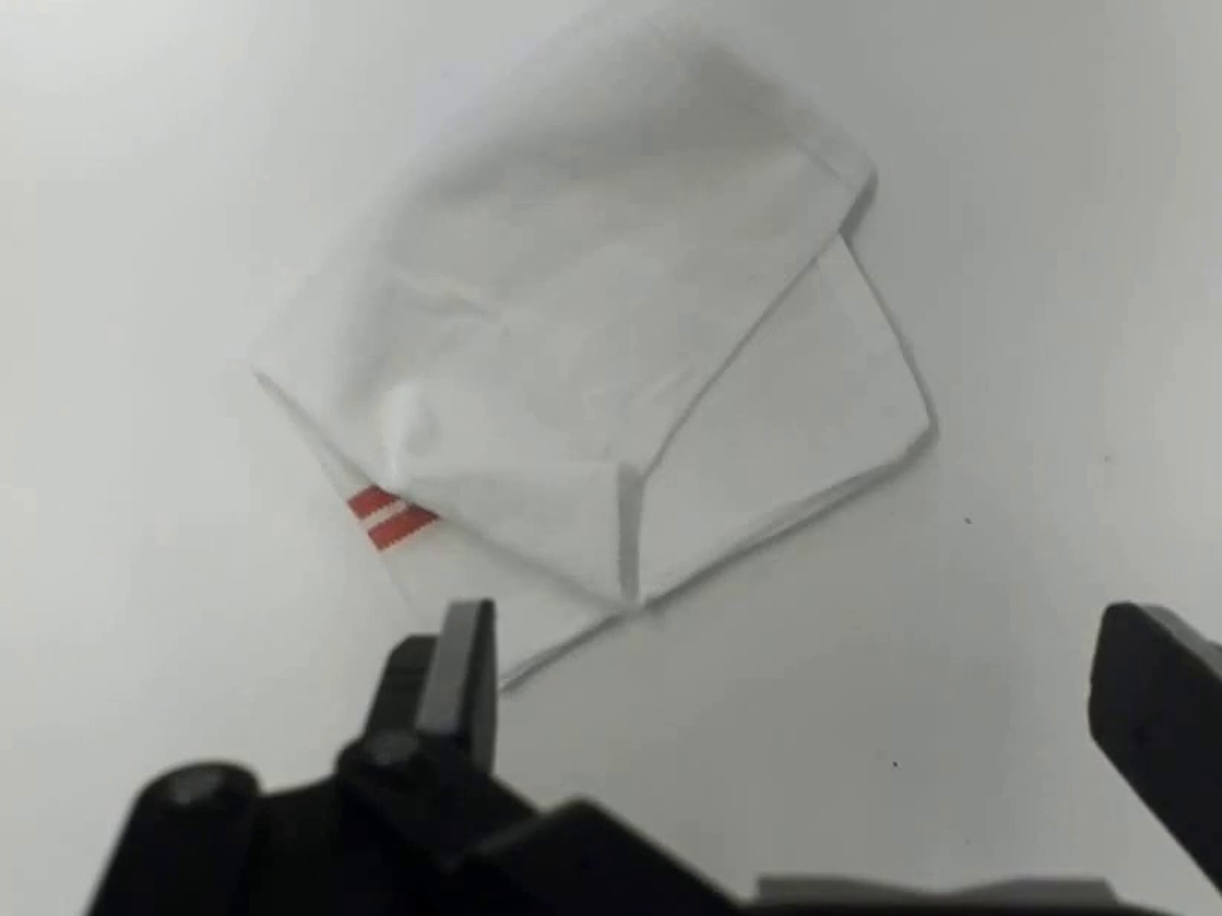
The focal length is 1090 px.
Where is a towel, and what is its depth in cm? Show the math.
Position in the image: (578, 355)
Opposite edges: (346, 501), (865, 158)
Span in pixels = sqrt((865 - 346)**2 + (501 - 158)**2) = 622 px
Physical span ~ 23.8 cm
Distance from the camera = focal length * physical span / span in pixels = 1090 * 23.8 / 622 = 41.7 cm
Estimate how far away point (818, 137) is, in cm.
40.0
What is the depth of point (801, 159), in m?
0.40
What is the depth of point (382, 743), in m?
0.12
